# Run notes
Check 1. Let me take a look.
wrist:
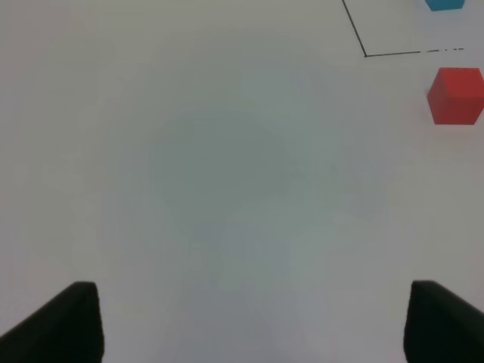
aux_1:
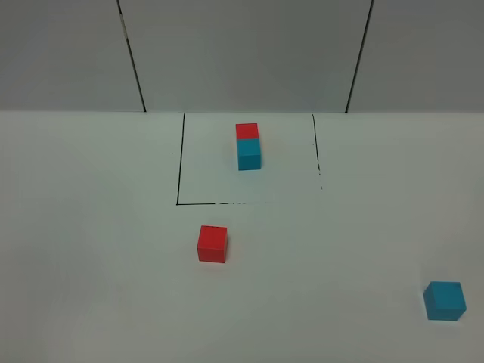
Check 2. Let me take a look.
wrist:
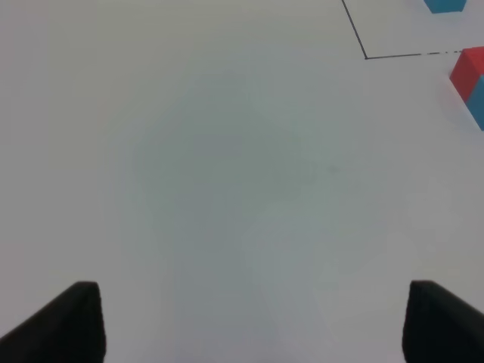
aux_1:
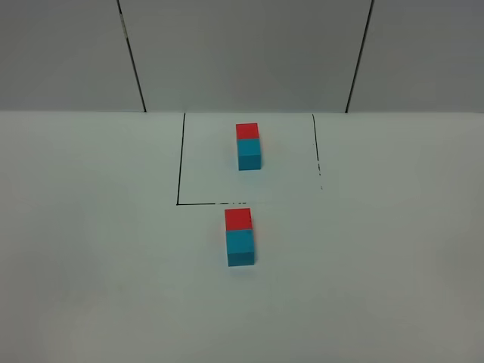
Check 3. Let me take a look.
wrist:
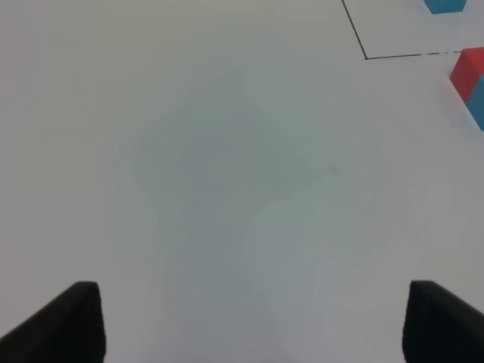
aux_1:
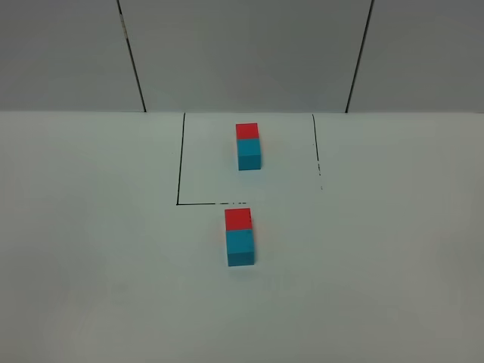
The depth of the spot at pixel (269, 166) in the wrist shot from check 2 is 43.5 cm.
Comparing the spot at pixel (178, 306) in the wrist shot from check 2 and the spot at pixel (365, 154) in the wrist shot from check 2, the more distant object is the spot at pixel (365, 154) in the wrist shot from check 2.
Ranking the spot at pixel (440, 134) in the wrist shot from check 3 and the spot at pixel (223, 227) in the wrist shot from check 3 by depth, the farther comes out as the spot at pixel (440, 134) in the wrist shot from check 3.
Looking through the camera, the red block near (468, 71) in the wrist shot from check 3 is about 46.4 cm away.
